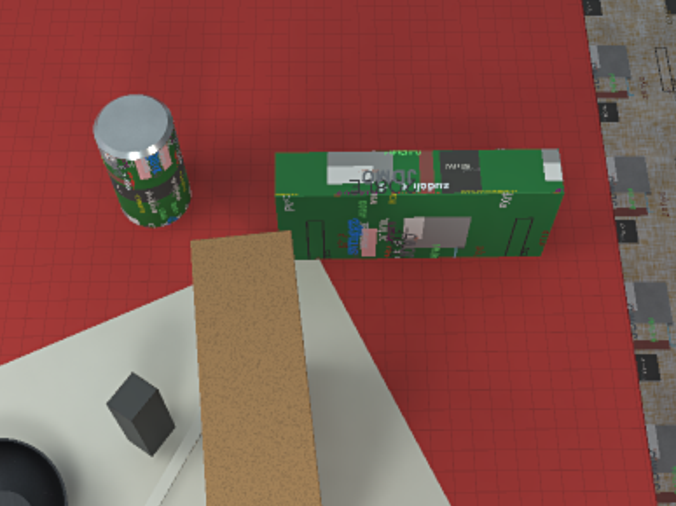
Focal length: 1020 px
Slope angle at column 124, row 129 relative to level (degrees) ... 0
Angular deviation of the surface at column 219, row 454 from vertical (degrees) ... 90
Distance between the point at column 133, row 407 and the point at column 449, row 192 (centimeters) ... 30
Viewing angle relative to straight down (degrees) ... 28
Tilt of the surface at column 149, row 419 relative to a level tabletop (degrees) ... 90
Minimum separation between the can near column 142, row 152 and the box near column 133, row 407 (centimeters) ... 18
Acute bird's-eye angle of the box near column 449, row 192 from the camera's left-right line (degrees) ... 1
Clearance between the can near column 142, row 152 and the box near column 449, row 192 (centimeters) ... 9
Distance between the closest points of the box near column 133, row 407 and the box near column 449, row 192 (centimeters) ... 18
